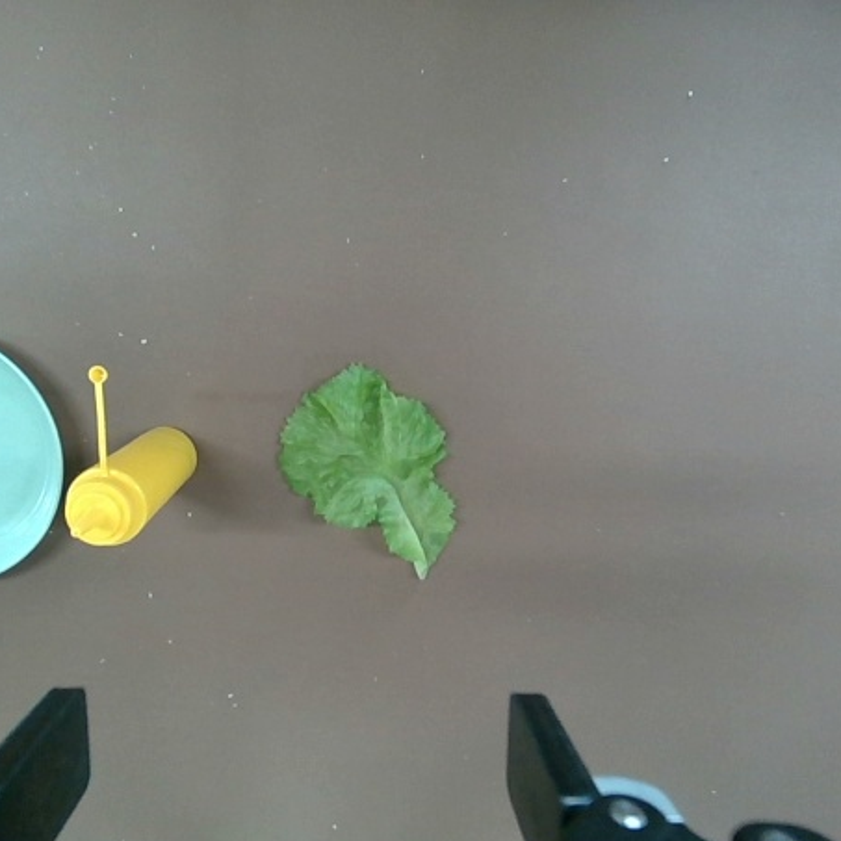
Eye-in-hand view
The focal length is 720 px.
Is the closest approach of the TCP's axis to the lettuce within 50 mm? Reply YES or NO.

YES

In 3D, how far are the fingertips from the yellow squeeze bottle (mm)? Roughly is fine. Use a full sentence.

The Euclidean distance from the gripper fingertips to the yellow squeeze bottle is 276 mm.

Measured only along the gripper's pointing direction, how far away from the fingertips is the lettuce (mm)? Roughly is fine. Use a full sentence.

In the pointing direction, the distance still to close between the jaws and the lettuce is 383 mm.

